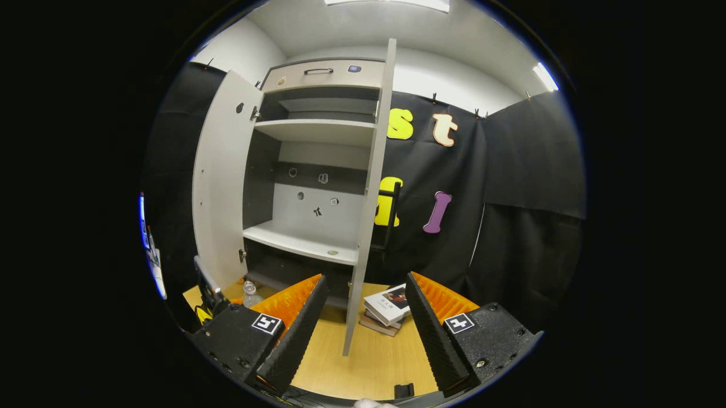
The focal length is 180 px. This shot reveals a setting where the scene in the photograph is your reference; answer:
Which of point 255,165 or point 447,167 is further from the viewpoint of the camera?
point 447,167

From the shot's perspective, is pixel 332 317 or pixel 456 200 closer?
pixel 332 317

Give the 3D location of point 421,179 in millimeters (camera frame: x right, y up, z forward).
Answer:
(337, 166, 984)

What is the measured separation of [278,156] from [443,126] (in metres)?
0.967

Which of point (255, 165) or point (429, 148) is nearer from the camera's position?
point (255, 165)

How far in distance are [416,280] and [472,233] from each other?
1.136 meters

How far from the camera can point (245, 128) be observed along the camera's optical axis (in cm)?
45.8

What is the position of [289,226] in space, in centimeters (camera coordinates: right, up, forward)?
(-33.7, -11.5, 76.5)

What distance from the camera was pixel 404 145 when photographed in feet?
3.135

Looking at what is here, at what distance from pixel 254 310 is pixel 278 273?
690 millimetres

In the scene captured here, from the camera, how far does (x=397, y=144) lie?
0.957 metres

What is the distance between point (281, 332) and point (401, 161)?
1013 mm

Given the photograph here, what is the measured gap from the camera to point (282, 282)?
58.2 cm

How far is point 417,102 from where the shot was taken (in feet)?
2.962

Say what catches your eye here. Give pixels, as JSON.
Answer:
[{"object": "bottle", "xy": [251, 293]}]

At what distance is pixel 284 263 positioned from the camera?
2.375 ft

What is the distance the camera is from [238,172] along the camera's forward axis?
50.1cm

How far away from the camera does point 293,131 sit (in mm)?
566
